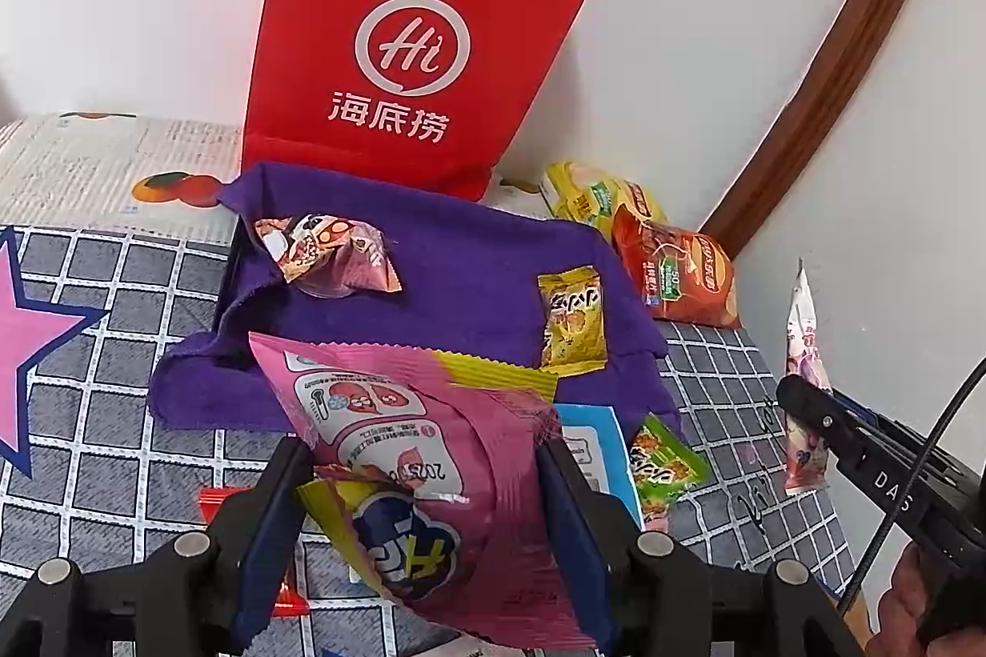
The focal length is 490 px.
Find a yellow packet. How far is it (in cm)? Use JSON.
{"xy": [575, 346], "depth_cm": 35.6}
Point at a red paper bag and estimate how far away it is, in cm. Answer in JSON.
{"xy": [419, 18], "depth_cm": 29.8}
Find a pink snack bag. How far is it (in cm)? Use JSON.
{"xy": [450, 523], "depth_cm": 9.9}
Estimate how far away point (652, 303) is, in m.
0.43
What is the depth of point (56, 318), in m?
0.25
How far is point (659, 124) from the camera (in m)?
0.54
